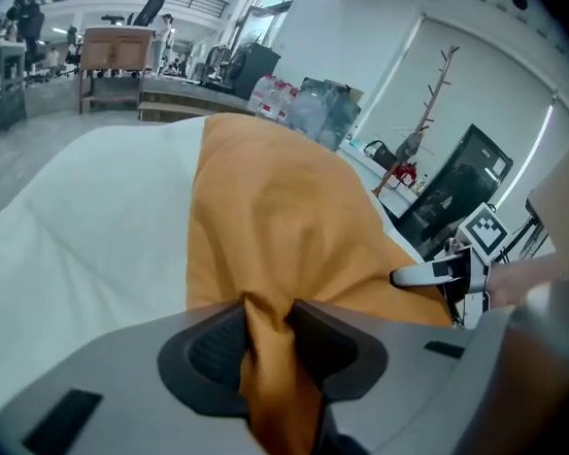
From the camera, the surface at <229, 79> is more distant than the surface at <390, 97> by 0.43 m.
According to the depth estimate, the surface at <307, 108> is 1.39 m from the camera.
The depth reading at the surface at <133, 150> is 0.16 m.
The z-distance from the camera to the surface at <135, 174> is 0.16 m.
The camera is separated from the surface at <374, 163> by 1.56 m.
